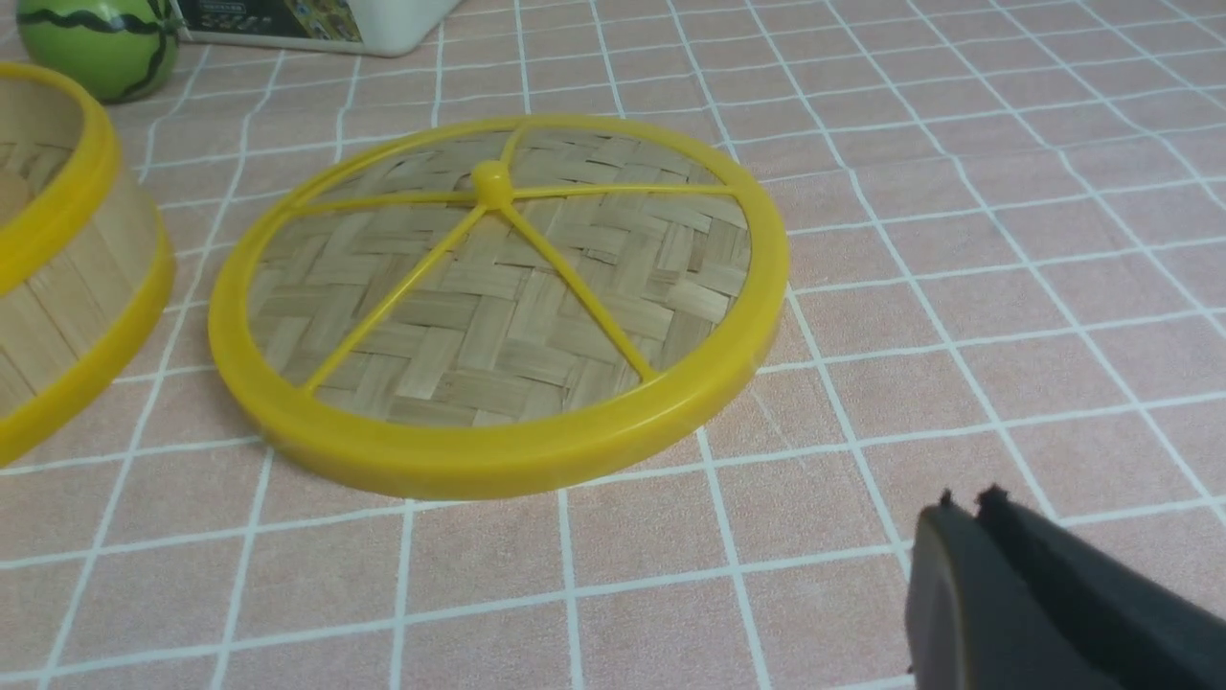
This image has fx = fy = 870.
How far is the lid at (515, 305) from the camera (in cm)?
31.9
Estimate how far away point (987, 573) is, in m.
0.099
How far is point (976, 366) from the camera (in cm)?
31.1
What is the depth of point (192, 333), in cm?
35.8
